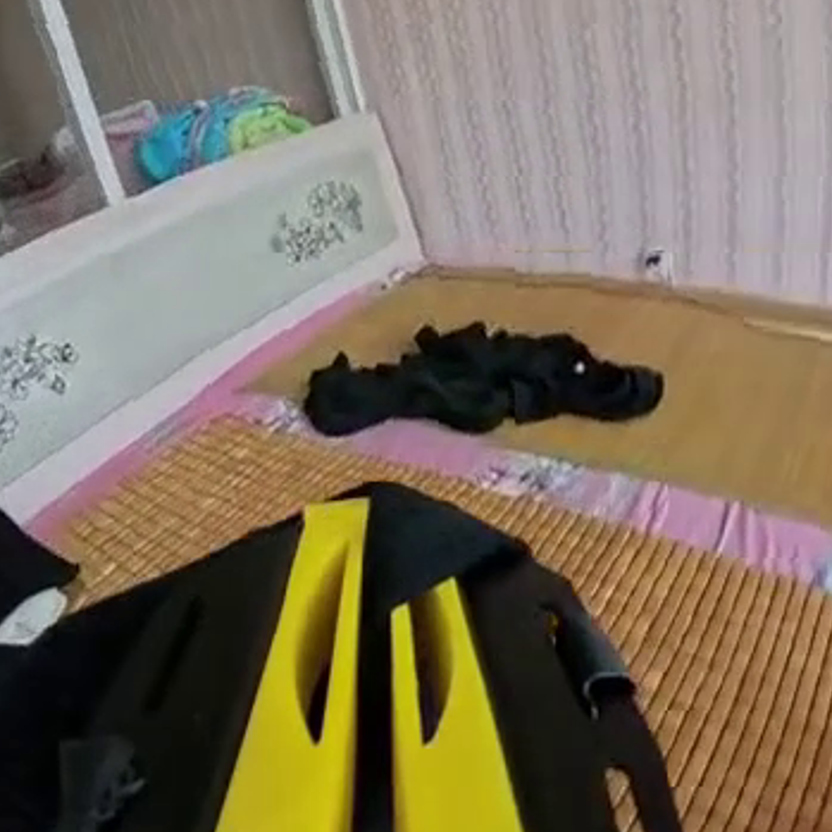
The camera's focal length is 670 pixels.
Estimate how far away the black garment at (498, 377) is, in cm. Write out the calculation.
Actual size ≈ 67.6 cm
Opposite edges: (308, 381), (658, 375)
Size in the image = √((658 - 308)² + (381 - 375)²) = 350 px
Distance from the camera = focal length · actual size / size in the image = 670 · 67.6 / 350 = 129.4 cm
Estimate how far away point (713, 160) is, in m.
1.27
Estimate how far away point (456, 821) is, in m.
0.07
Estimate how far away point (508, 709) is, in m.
0.08
